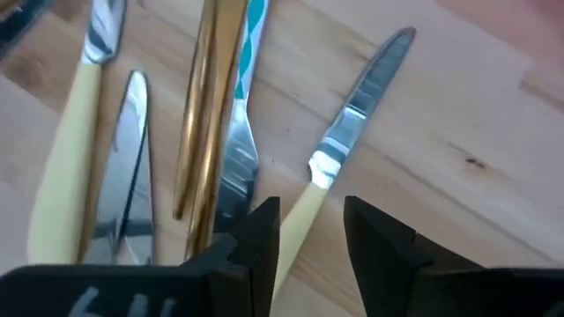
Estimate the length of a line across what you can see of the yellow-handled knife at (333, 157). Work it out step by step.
Physical span ~ 1.6 cm
Opposite edges: (317, 148), (343, 163)
Apparent span = sqrt((343 - 317)**2 + (163 - 148)**2) = 30 px
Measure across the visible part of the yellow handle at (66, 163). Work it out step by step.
Physical span ~ 2.3 cm
Opposite edges: (47, 161), (89, 167)
Apparent span = sqrt((89 - 47)**2 + (167 - 161)**2) = 42 px
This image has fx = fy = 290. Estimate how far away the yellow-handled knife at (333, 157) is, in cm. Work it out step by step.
Distance from the camera = focal length * physical span / apparent span = 290 * 1.6 / 30 = 15.5 cm
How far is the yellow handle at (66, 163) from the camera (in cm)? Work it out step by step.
Distance from the camera = focal length * physical span / apparent span = 290 * 2.3 / 42 = 15.9 cm
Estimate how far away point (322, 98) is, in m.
0.160
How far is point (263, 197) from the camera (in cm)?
15.0
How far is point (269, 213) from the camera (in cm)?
8.8
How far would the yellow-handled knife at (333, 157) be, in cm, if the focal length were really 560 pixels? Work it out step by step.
Distance from the camera = focal length * physical span / apparent span = 560 * 1.6 / 30 = 29.9 cm
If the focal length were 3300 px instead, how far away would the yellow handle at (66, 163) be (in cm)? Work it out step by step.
Distance from the camera = focal length * physical span / apparent span = 3300 * 2.3 / 42 = 180.7 cm
